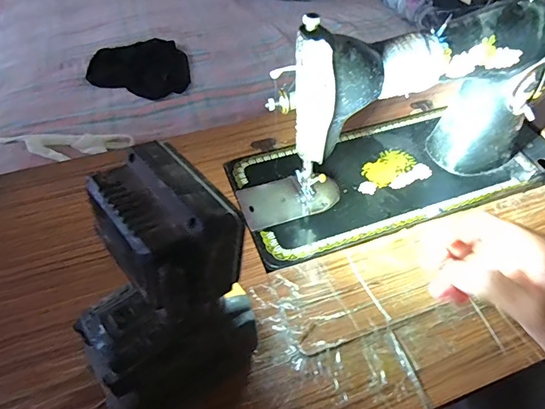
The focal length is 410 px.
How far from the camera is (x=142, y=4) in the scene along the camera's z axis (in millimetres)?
1203

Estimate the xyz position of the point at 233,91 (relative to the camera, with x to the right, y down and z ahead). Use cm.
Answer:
(-7.9, -23.0, 85.6)

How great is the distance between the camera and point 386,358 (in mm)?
350

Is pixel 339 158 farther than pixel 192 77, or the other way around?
pixel 192 77

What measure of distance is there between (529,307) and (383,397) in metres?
0.136

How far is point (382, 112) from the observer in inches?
23.39

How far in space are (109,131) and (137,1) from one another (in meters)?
0.660

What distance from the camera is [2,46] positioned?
1.099m

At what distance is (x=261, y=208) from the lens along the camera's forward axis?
0.477 meters

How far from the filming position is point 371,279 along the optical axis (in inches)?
16.06

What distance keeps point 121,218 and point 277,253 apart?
237 millimetres

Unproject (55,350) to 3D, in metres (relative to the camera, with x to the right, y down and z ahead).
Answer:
(-0.193, 0.131, 0.372)

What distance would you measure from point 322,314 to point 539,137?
0.412 metres

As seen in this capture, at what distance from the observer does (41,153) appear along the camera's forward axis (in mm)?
725

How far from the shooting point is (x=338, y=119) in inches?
15.08

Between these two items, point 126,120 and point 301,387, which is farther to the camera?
point 126,120

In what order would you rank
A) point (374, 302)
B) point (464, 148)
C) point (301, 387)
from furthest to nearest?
point (464, 148), point (374, 302), point (301, 387)

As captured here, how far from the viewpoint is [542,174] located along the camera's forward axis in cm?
49.8

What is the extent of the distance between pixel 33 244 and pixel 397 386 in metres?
0.391

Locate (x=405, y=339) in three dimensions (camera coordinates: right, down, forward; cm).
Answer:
(12.0, 12.2, 36.2)

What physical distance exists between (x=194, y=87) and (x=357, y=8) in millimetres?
539

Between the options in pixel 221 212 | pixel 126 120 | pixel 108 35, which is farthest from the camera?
pixel 108 35

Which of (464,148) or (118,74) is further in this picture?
(118,74)
